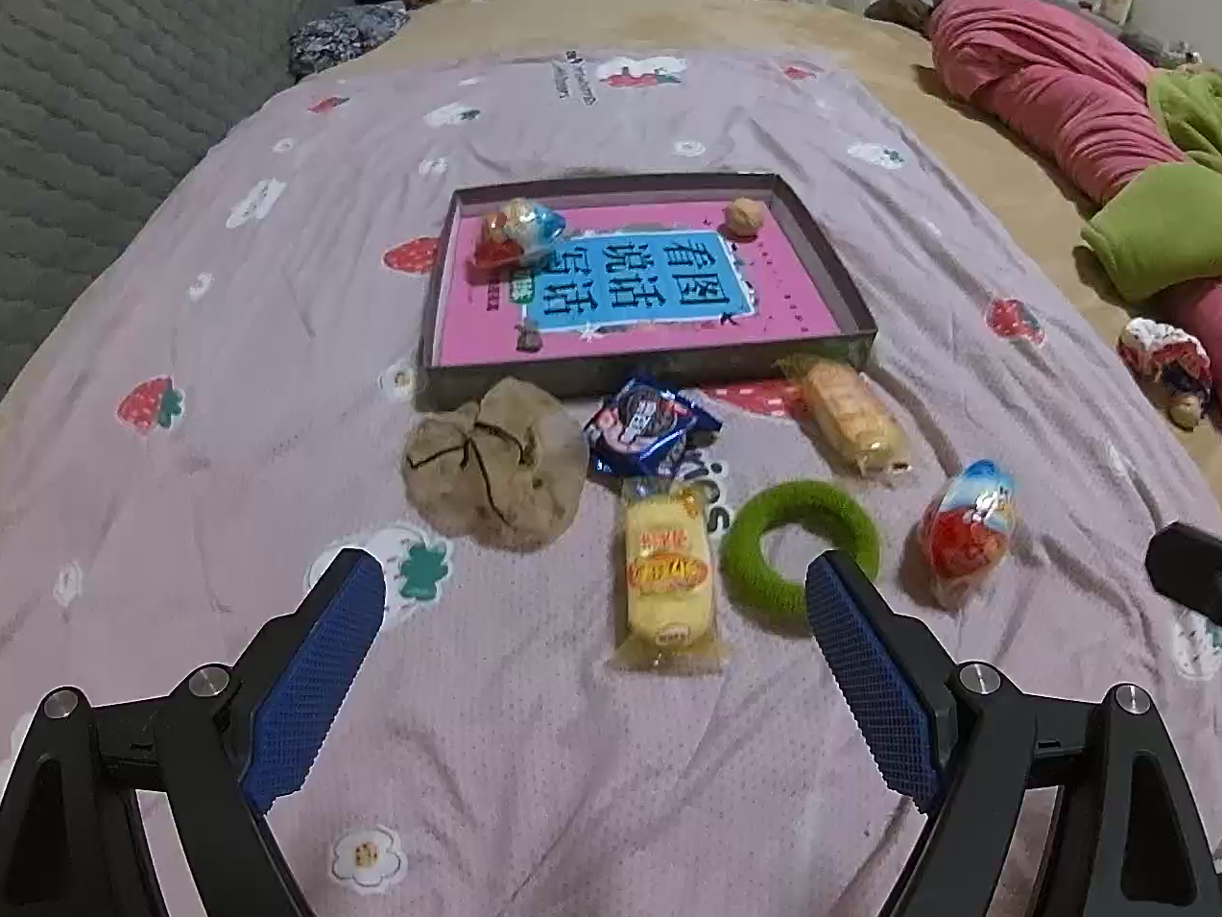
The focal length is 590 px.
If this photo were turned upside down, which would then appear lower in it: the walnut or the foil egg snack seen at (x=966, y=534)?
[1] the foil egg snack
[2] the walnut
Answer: [2] the walnut
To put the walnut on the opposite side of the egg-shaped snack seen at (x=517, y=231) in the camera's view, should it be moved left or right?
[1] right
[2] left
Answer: [2] left
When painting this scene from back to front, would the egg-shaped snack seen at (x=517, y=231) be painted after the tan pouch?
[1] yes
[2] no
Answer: [2] no
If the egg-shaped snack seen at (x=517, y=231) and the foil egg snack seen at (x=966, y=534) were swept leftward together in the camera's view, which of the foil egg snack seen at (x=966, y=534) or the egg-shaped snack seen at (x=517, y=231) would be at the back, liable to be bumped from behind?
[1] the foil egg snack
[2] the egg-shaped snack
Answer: [1] the foil egg snack
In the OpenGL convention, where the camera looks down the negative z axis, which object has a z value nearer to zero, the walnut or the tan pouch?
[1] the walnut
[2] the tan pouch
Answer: [2] the tan pouch
